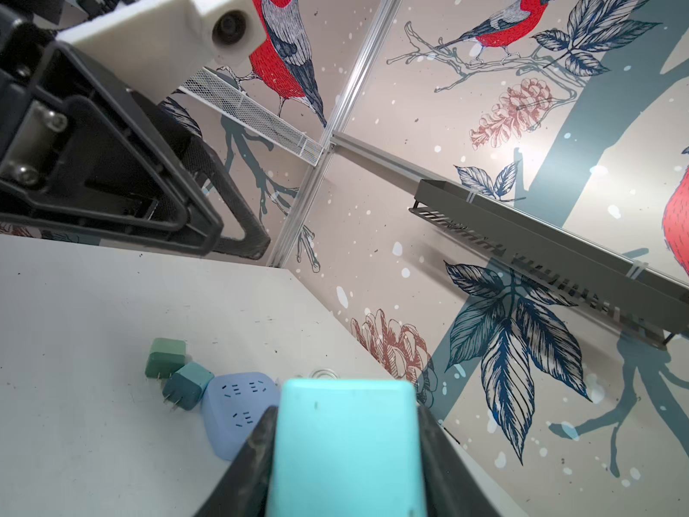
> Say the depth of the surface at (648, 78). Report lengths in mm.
495 mm
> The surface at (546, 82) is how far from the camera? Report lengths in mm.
586 mm
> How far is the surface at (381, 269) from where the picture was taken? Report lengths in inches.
30.0 in
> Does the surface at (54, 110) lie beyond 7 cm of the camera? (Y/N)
Y
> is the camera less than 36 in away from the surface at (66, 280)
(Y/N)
Y
